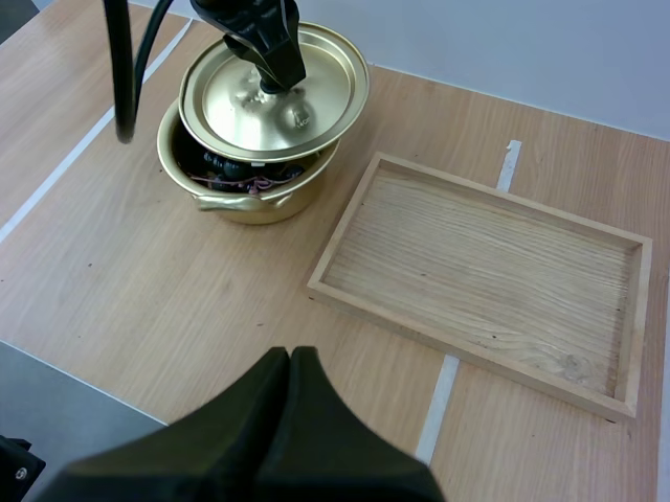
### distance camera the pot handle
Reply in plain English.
11.7 inches.

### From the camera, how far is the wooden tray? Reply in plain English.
The wooden tray sits about 13.8 inches away.

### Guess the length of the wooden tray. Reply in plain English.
About 10.3 inches.

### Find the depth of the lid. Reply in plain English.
Estimated at 12.9 inches.

